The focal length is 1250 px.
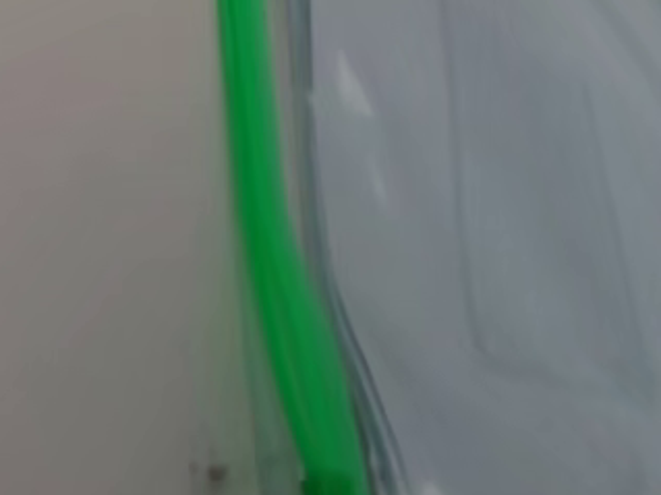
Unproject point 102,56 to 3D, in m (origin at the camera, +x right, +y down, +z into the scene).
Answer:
(-0.045, -0.038, 0.250)

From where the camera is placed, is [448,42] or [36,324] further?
[448,42]

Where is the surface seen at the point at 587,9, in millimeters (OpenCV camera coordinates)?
(76, -70, 383)

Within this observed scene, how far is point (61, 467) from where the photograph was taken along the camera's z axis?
209 mm

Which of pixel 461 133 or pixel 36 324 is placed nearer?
pixel 36 324

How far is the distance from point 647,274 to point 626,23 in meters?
0.086

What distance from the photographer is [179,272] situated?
9.56 inches

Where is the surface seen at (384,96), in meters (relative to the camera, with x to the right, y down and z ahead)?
(0.013, -0.036, 0.304)

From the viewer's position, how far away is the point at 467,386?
0.938 ft

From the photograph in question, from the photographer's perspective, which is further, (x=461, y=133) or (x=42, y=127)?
(x=461, y=133)

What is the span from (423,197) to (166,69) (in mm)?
73

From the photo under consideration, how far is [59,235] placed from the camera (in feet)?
0.745

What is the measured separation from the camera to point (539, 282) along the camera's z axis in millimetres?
319

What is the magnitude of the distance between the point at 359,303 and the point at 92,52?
7.7cm

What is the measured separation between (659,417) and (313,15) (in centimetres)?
13.9

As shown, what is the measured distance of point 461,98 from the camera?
12.79 inches

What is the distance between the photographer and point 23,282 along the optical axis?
21.8 centimetres

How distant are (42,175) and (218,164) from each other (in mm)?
43

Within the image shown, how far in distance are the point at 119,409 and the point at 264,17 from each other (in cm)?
10.5

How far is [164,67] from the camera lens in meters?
0.260

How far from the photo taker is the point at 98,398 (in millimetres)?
219
